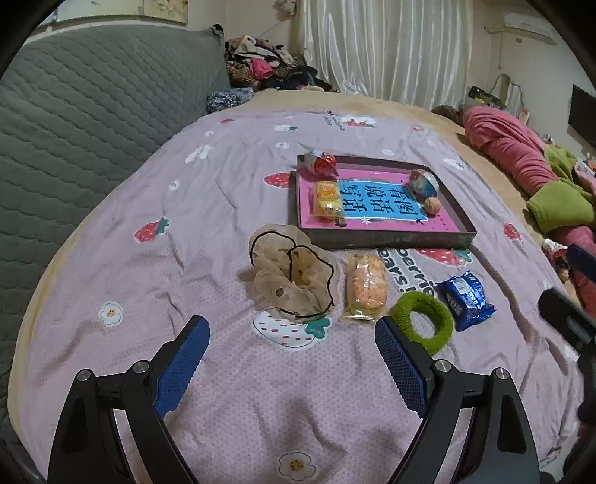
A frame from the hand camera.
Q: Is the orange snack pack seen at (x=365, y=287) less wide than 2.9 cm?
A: no
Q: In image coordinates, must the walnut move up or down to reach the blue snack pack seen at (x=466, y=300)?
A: down
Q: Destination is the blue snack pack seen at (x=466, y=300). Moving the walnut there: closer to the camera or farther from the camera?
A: closer
